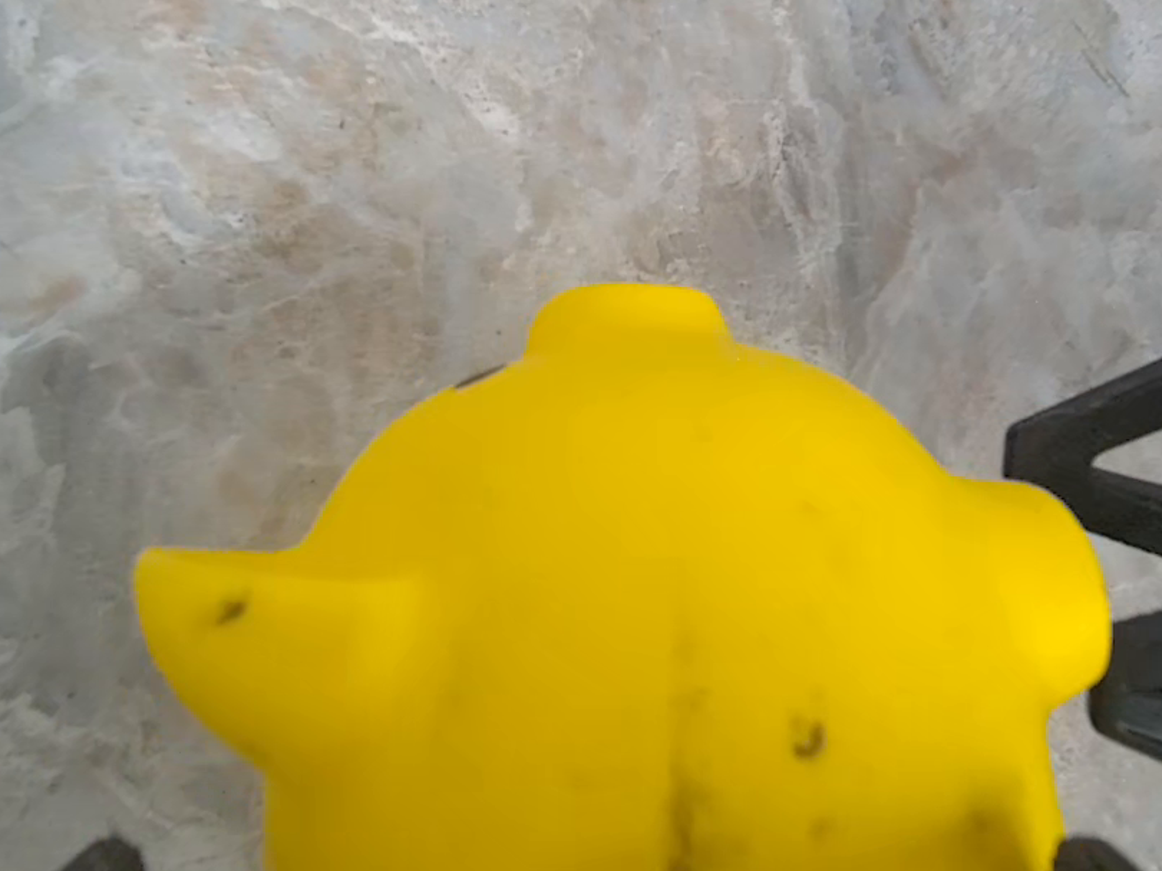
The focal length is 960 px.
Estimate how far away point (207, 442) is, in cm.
16.9
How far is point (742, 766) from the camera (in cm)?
8.7
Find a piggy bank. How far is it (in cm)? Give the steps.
Position in the image: (644, 670)
Endpoints: (213, 731), (1045, 731)
Size in the image = 1045 − 213 = 832 px
True size ≈ 8.4 cm
Depth = focal length × true size ÷ size in the image = 960 × 8.4 ÷ 832 = 9.7 cm
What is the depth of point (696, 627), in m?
0.091
